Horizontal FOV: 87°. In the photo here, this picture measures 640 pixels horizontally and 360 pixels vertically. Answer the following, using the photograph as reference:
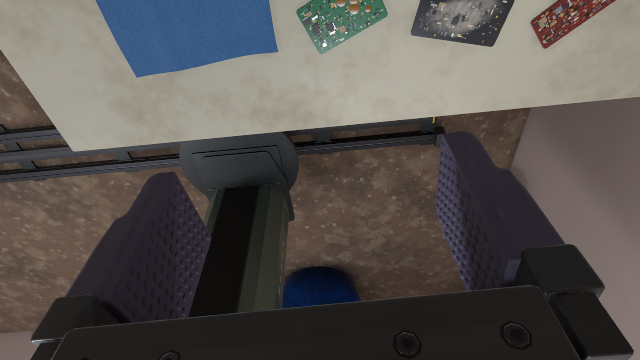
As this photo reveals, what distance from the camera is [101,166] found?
59.15 inches

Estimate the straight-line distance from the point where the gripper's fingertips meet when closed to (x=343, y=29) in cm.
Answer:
23.6

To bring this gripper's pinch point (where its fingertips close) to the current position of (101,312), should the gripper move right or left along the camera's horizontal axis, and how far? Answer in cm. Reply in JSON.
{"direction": "left", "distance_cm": 5.2}

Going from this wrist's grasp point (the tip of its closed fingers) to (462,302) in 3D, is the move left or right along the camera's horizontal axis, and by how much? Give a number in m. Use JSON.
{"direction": "right", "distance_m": 0.029}

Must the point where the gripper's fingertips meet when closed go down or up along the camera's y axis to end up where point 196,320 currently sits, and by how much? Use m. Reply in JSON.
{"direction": "down", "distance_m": 0.024}

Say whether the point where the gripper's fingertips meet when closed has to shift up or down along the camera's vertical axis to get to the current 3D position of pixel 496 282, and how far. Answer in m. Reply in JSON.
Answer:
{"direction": "down", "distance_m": 0.021}

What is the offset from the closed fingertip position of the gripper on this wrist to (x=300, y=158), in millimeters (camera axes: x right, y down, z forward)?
(-86, -102, 1408)

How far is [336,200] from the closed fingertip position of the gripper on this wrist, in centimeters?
159.0

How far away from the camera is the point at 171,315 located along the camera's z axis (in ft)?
0.358

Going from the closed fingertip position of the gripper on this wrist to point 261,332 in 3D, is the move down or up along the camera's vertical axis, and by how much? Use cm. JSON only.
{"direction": "down", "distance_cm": 2.4}

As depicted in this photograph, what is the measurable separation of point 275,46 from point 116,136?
8.56 inches

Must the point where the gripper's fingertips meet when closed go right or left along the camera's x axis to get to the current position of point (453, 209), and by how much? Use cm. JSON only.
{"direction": "right", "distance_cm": 4.6}

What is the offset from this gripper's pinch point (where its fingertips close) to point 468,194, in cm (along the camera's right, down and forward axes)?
(4.4, 0.0, -3.7)

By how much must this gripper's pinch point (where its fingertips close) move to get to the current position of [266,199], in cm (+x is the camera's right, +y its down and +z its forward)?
(-19.1, 6.6, 110.2)

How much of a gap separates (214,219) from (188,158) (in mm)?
247

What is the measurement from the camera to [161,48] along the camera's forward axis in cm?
32.6

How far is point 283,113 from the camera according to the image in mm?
375

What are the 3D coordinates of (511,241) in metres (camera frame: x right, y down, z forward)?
(0.044, 0.014, 0.078)

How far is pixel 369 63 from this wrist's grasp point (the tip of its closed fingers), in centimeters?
24.7

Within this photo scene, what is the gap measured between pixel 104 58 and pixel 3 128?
153.6 centimetres
